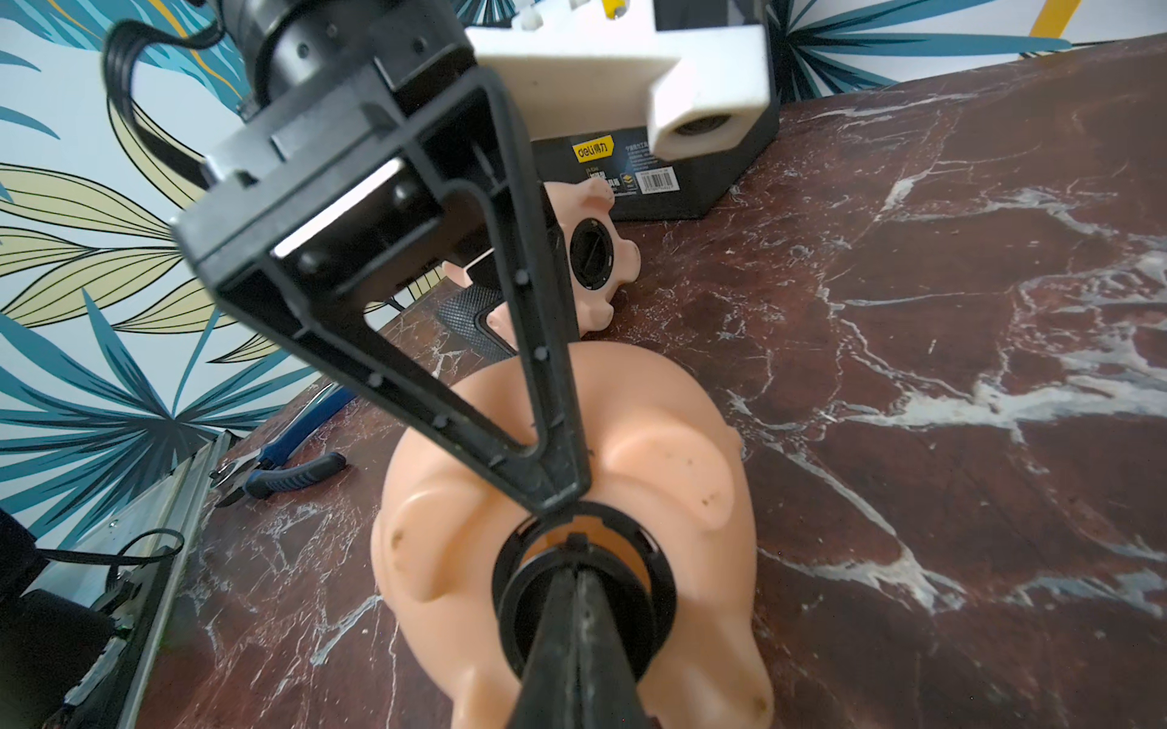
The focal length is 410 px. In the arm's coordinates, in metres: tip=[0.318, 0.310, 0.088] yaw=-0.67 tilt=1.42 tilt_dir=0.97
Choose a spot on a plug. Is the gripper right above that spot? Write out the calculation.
Plug: at (526, 608)
Going straight down, the gripper lands at: (575, 592)
Gap right in the image ≈ -0.005 m
Gap up in the image ≈ -0.008 m
Image right, in the arm's axes = (cos(yaw), sin(yaw)) = (cos(-0.67), sin(-0.67)) = (0.784, -0.621)
Image up, in the arm's axes = (-sin(yaw), cos(yaw)) = (0.621, 0.784)
Move = gap right * image right + gap up * image up = -0.005 * (0.784, -0.621) + (-0.008) * (0.621, 0.784) = (-0.009, -0.003) m
New position = tip + move = (0.318, 0.310) + (-0.009, -0.003) = (0.309, 0.307) m
Length of the move = sqrt((-0.009)^2 + (-0.003)^2) = 0.009 m
Lined up (within 0.02 m)? 0.009 < 0.02, so yes
